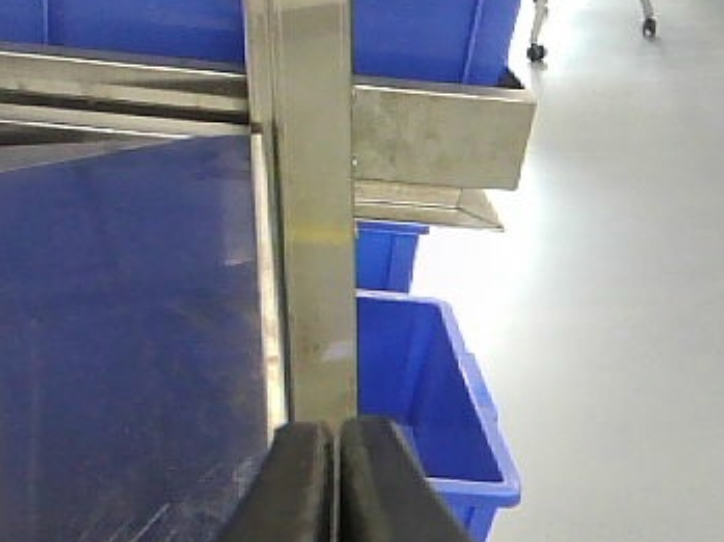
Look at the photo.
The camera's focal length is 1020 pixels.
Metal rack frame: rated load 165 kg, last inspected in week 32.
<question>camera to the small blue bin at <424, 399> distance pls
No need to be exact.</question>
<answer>121 centimeters</answer>
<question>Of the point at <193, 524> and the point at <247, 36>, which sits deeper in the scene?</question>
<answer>the point at <247, 36></answer>
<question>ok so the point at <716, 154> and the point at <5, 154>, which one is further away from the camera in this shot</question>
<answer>the point at <716, 154></answer>
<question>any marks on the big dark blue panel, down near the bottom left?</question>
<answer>Yes, there are pale scratch-like streaks on it near the bottom.</answer>
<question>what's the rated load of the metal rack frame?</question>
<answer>165 kg</answer>
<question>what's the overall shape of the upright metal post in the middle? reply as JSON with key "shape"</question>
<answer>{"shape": "long straight rectangular bar"}</answer>
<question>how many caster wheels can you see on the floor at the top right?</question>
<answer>Two</answer>
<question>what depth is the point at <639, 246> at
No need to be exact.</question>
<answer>215 centimeters</answer>
